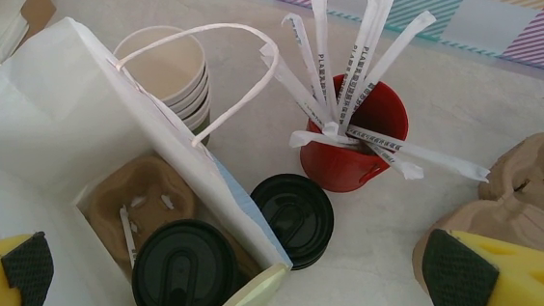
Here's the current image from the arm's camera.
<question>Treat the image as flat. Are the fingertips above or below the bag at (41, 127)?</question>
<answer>The fingertips appear below the bag at (41, 127) in the image.</answer>
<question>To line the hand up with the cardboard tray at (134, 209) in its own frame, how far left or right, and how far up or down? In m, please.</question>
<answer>Move the gripper 0.119 metres left and 0.237 metres down.</answer>
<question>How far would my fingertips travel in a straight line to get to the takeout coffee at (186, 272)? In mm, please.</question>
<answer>Roughly 237 millimetres.</answer>
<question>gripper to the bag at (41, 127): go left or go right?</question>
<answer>From what I can see, left.</answer>
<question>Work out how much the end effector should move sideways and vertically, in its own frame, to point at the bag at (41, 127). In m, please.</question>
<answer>The alignment correction needed for the bag at (41, 127) in the gripper's own frame is 0.152 metres left and 0.072 metres down.</answer>
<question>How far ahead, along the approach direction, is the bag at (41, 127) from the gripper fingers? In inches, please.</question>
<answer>Something like 7.6 inches.</answer>
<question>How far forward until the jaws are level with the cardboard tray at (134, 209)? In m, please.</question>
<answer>Around 0.287 metres to go.</answer>
